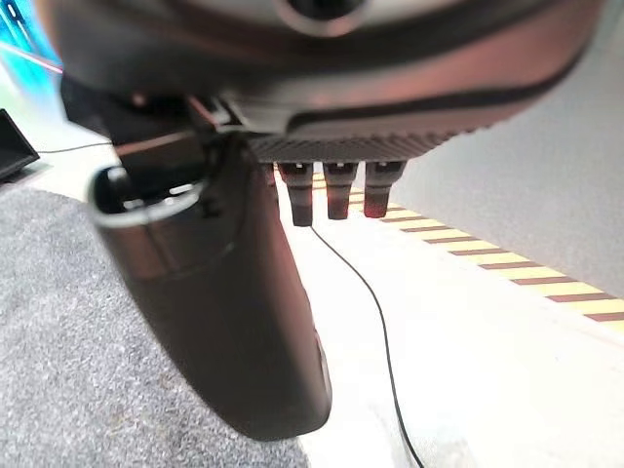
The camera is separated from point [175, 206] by 2 inches.
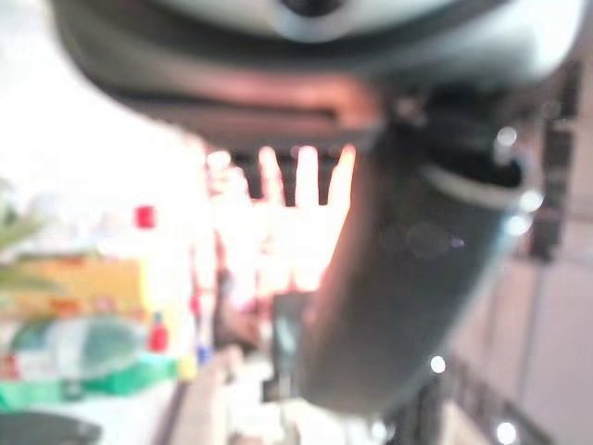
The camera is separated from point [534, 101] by 3 inches.
